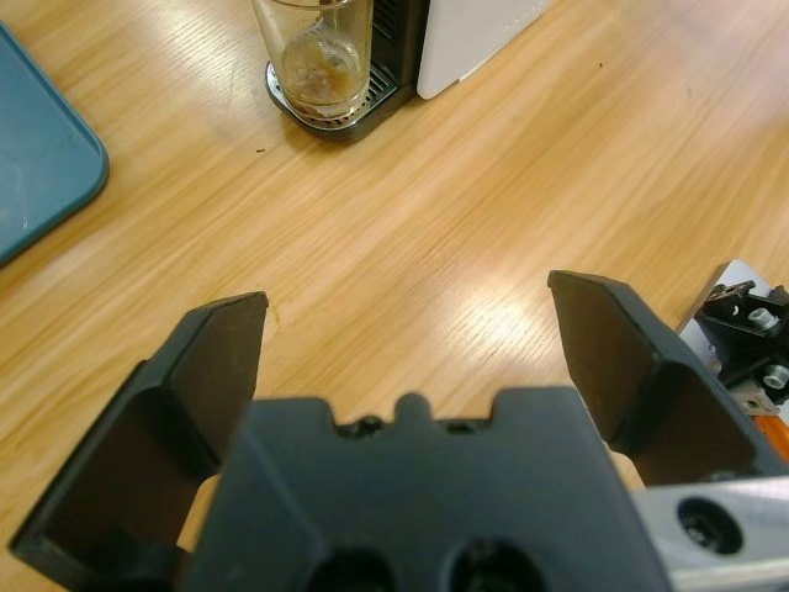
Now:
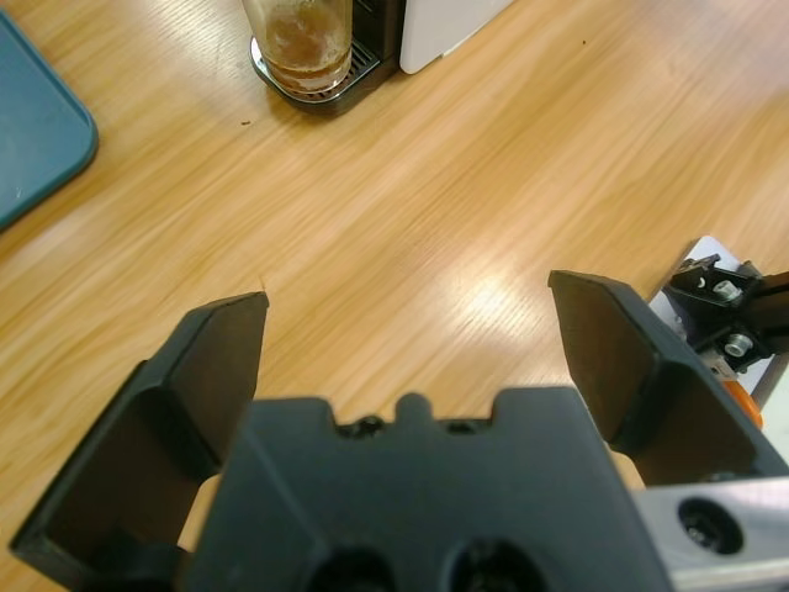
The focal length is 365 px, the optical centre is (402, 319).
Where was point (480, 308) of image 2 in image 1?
[504, 338]
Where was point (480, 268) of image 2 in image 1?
[502, 296]
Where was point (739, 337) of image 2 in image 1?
[778, 368]
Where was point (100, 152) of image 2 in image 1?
[110, 181]
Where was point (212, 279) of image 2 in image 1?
hidden
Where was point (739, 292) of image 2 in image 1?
[776, 321]
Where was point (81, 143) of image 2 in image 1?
[92, 172]
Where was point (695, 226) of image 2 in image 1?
[724, 249]
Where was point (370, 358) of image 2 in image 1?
[390, 393]
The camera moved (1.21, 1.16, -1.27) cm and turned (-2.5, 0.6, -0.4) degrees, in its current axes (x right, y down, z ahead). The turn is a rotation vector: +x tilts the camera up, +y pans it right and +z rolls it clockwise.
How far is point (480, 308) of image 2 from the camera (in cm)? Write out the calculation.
In image 1: (504, 338)
Lens distortion: small
Corrected for the turn = (504, 338) rotated by (2.5, -0.6, 0.4) degrees = (500, 323)
Shift in x = 500 - 480 = 20 px
Pixels from centre = 500 - 402 = 98 px
Depth = (focal length × move right - pixels from centre × move ahead) / shift = (365 × 1.21 - 98 × (-1.27)) / 20 = (441.65 - (-124.46)) / 20 = 566.11 / 20 = 28.3 cm
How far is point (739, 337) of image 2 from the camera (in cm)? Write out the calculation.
In image 1: (778, 368)
Lens distortion: too large to triangulate
Depth ≈ 26.3 cm
